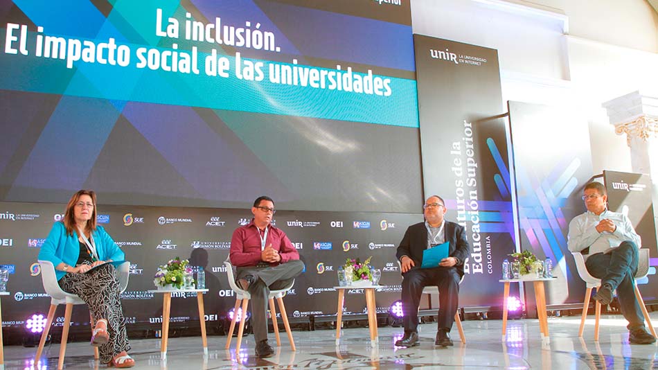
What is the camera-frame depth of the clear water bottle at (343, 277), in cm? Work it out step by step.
Edges: (341, 266), (343, 286)
True span parallel to the image plane: about 14.9 cm
Span in the image = sqrt((343 - 341)^2 + (286 - 266)^2) = 20 px
Focal length: about 520 px
Depth = focal length * true span / span in the image = 520 * 14.9 / 20 = 387.4 cm
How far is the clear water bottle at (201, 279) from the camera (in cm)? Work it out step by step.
Edges: (201, 266), (201, 289)
True span parallel to the image plane: about 16.9 cm
Span in the image = 289 - 266 = 23 px
Depth = focal length * true span / span in the image = 520 * 16.9 / 23 = 382.1 cm
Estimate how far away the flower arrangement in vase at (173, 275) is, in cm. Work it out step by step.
Edges: (155, 274), (187, 274)
True span parallel to the image plane: about 22.3 cm
Span in the image = 187 - 155 = 32 px
Depth = focal length * true span / span in the image = 520 * 22.3 / 32 = 362.4 cm
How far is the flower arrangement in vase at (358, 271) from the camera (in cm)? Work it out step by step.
Edges: (342, 269), (372, 269)
True span parallel to the image plane: about 21.7 cm
Span in the image = 372 - 342 = 30 px
Depth = focal length * true span / span in the image = 520 * 21.7 / 30 = 376.1 cm
